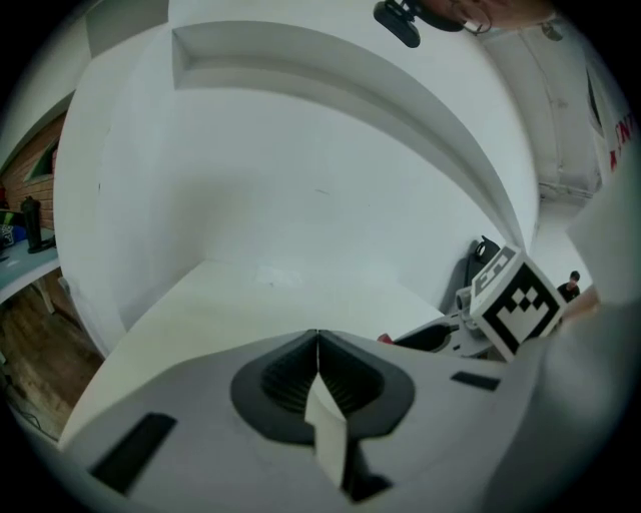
The photo places the point at (x=420, y=196) at a depth of 21.3 in.
Judging by eye, the point at (x=310, y=286) is 17.3 in from the camera.
Along the camera's viewing axis, the point at (x=353, y=176) is 17.9 in out.
The camera sees the point at (x=424, y=309) at a depth of 17.7 in.
The photo places the point at (x=430, y=291) at a depth of 29.6 in.
Judging by eye, the point at (x=242, y=167) is 14.6 in from the camera.
The distance of the point at (x=430, y=291) from the point at (x=420, y=196) is about 21.5 in.
